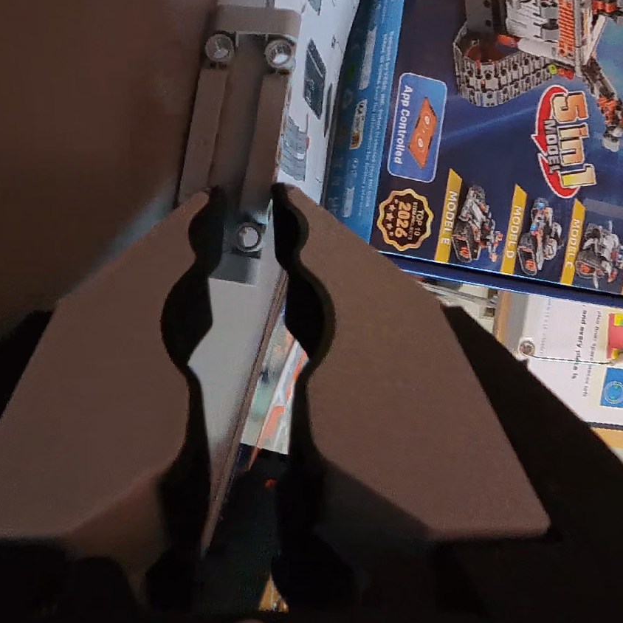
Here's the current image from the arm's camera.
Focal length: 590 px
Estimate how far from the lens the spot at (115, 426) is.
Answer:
Somewhere near 76 mm.
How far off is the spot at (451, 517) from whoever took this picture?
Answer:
Around 70 mm.
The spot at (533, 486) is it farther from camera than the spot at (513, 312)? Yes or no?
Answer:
No
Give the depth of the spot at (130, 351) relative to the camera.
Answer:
Maybe 87 mm.
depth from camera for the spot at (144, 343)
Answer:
About 88 mm from the camera.
